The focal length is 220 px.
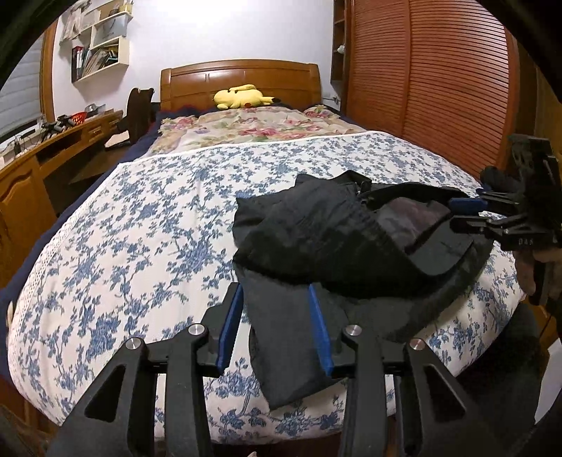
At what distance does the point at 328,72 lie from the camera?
1658 millimetres

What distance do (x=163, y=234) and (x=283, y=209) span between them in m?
0.236

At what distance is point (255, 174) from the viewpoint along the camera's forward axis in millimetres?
540

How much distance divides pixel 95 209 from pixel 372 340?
0.597 meters

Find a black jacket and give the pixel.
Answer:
(351, 243)

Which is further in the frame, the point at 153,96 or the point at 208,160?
the point at 153,96

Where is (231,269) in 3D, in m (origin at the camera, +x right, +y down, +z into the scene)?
(-0.056, 0.042, 0.271)

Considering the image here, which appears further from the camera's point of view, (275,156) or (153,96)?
(153,96)

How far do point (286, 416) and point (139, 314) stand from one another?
186mm

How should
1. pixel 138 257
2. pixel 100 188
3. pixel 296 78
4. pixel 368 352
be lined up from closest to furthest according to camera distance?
pixel 368 352
pixel 138 257
pixel 100 188
pixel 296 78

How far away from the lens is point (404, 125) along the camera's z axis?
1.020m

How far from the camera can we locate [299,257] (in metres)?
0.202

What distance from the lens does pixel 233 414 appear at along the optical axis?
124 millimetres

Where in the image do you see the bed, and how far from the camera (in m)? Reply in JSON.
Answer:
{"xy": [141, 225], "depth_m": 0.357}

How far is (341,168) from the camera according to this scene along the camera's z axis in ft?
1.969

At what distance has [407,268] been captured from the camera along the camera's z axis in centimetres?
16.4

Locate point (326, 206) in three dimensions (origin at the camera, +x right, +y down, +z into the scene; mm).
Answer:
(46, -27, 190)

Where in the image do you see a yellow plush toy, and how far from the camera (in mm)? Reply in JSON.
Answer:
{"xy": [242, 96], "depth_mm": 1457}

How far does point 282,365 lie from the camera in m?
0.143

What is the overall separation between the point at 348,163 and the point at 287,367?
633 millimetres
